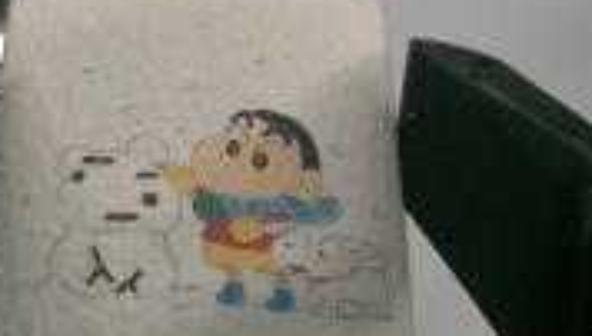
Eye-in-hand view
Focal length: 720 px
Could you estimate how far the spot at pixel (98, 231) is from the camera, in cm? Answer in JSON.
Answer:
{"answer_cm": 8.8}
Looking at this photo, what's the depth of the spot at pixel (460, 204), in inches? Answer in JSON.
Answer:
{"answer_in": 3.7}
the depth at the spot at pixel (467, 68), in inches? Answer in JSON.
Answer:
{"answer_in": 3.6}
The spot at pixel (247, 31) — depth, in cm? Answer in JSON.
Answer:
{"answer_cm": 9.8}
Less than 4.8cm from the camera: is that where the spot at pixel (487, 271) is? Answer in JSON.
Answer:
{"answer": false}
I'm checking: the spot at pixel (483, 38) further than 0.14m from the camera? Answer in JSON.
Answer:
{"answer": true}
